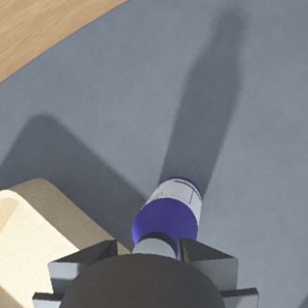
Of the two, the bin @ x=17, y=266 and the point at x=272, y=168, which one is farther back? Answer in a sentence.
Checking the bin @ x=17, y=266 against the point at x=272, y=168, the farther from the camera turns out to be the bin @ x=17, y=266.

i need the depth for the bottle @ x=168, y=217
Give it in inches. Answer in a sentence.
The camera sees the bottle @ x=168, y=217 at a depth of 9.3 in.

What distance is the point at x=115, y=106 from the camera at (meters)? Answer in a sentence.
From where the picture was taken, the point at x=115, y=106 is about 0.360 m away.

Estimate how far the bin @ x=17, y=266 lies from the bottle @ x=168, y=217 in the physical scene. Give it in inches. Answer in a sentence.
Between the bottle @ x=168, y=217 and the bin @ x=17, y=266, the distance is 11.5 in.

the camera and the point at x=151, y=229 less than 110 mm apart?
Nope.

